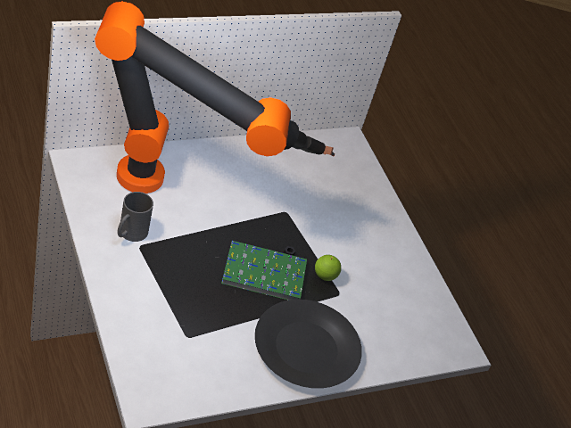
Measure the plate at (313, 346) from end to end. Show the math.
True size ≈ 26.7 cm
Edges: (259, 319), (357, 368)
Size in the image = √((357 - 259)² + (368 - 319)²) = 110 px
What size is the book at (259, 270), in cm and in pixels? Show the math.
True size ≈ 19.9 cm
Edges: (227, 262), (302, 281)
Size in the image = √((302 - 227)² + (281 - 262)²) = 77 px
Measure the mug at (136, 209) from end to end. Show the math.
True size ≈ 12.5 cm
Edges: (131, 240), (140, 192)
Size in the image = √((140 - 131)² + (240 - 192)²) = 49 px
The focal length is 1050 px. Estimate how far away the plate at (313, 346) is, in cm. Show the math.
Depth = focal length × true size / size in the image = 1050 × 26.7 / 110 = 254.9 cm
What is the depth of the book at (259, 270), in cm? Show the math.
Depth = focal length × true size / size in the image = 1050 × 19.9 / 77 = 271.4 cm
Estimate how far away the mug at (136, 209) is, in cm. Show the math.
Depth = focal length × true size / size in the image = 1050 × 12.5 / 49 = 267.9 cm
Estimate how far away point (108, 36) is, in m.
2.476
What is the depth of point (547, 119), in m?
4.930
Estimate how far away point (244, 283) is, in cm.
264.6
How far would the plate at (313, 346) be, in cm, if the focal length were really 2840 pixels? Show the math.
Depth = focal length × true size / size in the image = 2840 × 26.7 / 110 = 689.3 cm
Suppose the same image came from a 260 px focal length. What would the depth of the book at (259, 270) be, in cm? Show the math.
Depth = focal length × true size / size in the image = 260 × 19.9 / 77 = 67.2 cm
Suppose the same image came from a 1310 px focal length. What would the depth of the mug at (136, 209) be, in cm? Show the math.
Depth = focal length × true size / size in the image = 1310 × 12.5 / 49 = 334.2 cm
